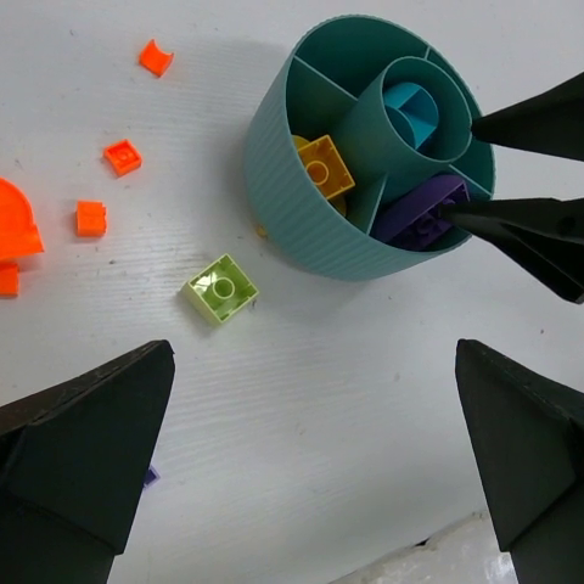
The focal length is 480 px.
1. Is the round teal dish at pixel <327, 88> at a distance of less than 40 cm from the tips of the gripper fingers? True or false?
true
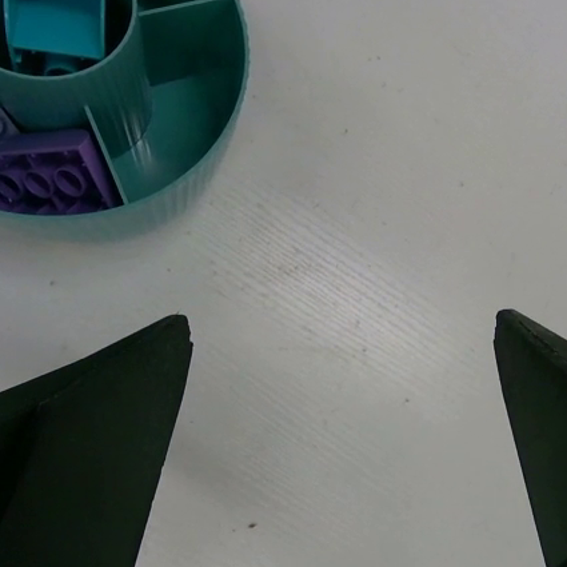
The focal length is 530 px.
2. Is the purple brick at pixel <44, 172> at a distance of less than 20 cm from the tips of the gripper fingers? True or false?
true
